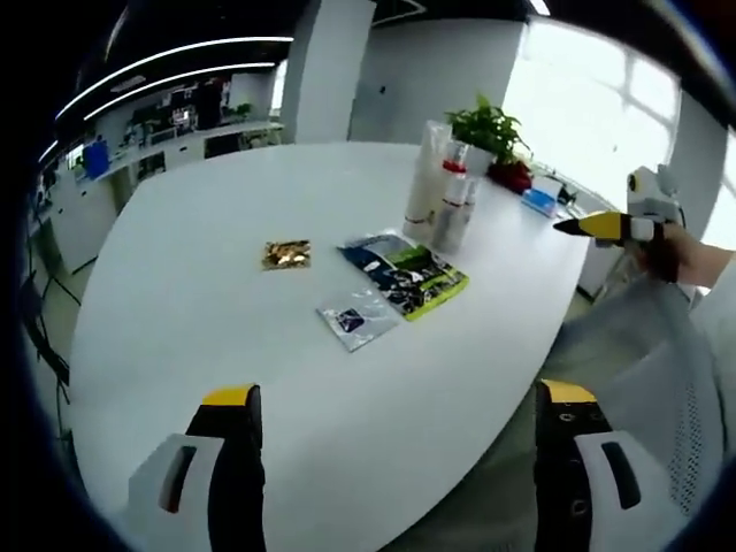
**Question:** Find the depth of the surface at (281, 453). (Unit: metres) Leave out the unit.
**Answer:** 0.130

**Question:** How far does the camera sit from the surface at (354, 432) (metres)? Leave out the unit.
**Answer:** 0.156

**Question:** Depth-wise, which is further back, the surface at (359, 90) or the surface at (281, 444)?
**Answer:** surface at (359, 90)

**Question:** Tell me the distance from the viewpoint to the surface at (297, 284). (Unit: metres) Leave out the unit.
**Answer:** 0.263

